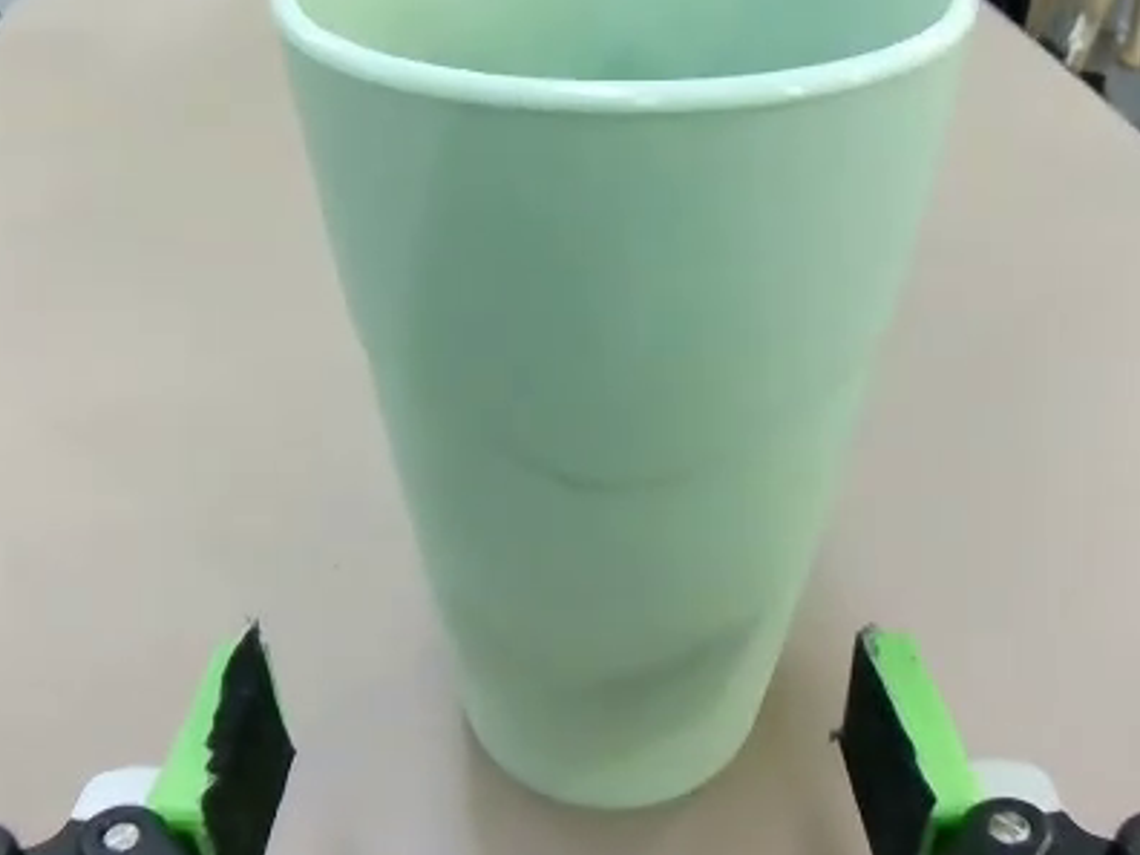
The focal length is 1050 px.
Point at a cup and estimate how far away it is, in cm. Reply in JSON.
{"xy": [617, 315], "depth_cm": 11.1}
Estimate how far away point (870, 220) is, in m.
0.11
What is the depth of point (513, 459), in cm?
13.1
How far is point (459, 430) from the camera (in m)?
0.13
